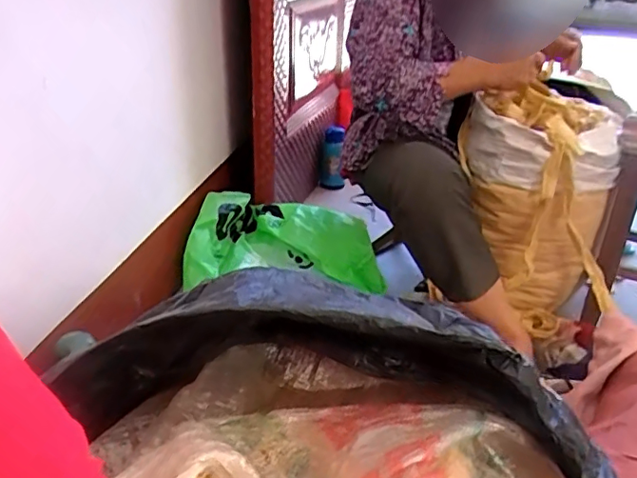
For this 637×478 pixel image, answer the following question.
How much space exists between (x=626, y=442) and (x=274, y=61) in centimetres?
105.3

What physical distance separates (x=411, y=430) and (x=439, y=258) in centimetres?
57.3

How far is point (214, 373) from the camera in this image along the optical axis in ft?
1.746

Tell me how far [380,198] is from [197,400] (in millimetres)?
704

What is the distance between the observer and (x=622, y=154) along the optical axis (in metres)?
1.055

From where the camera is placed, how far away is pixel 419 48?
3.274 feet

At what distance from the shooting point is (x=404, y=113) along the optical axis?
98.0cm

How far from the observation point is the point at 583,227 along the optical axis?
1.071m

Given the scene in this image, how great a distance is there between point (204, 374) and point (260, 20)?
3.218 feet

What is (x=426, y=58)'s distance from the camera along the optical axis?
3.310ft

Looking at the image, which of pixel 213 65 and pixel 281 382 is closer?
pixel 281 382

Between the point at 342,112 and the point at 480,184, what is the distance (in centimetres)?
88.2

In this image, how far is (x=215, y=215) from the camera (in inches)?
49.88

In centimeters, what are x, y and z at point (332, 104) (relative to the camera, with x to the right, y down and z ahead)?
(4.6, -45.3, 185.2)

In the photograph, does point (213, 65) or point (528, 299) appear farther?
point (213, 65)

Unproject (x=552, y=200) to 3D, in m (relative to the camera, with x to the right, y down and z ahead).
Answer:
(0.435, -0.071, 1.022)

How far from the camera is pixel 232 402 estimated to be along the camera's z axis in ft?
1.658

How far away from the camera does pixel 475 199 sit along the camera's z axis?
42.98 inches

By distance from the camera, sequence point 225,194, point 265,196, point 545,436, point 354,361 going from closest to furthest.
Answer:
point 545,436 → point 354,361 → point 225,194 → point 265,196

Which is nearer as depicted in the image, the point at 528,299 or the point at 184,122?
the point at 528,299

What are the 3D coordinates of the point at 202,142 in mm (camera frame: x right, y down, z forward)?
(-300, -248, 1418)

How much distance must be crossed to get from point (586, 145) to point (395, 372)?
2.418ft

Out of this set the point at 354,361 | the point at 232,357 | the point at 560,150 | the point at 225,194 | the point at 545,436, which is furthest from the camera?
the point at 225,194
